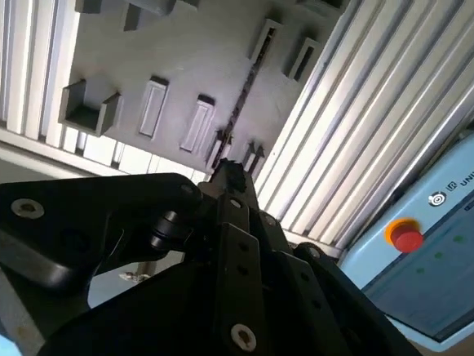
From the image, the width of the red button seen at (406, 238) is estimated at 2.7 cm.
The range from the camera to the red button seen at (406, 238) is 33.3 cm.
